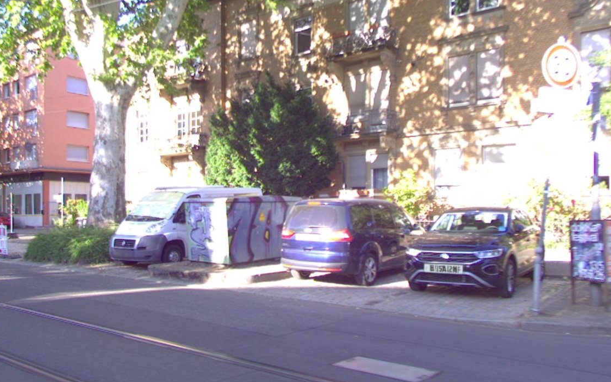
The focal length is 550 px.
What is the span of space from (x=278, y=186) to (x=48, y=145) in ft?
92.2

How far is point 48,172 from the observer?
41.3 metres

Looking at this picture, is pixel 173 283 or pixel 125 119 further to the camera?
pixel 125 119

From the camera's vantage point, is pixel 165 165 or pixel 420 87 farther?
pixel 165 165

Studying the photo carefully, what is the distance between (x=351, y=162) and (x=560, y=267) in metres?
13.0

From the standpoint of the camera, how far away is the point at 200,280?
11.7 m

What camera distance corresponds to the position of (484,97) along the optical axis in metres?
22.2

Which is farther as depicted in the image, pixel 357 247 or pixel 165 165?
pixel 165 165

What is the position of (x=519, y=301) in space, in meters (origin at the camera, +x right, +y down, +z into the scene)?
(3.47, 1.77, 9.33)

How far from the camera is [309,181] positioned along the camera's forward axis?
906 inches

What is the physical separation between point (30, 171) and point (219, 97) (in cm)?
2241

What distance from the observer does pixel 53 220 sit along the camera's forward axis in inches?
1682

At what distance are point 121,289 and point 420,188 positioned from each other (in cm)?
1528

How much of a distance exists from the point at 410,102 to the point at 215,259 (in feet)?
46.3

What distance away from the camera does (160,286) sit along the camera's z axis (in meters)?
11.8

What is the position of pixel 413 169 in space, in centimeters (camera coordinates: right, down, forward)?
(450, -88, 2367)

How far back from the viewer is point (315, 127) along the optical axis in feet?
75.3

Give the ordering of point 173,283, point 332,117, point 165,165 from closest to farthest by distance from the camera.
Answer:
point 173,283 → point 332,117 → point 165,165

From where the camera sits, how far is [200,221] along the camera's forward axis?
12562 millimetres

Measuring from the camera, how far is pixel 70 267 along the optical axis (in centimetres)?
1501

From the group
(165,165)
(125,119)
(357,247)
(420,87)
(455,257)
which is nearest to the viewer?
(455,257)

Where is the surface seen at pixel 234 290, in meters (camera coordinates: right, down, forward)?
(-1.44, 1.95, 10.84)

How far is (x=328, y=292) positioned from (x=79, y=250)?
822cm
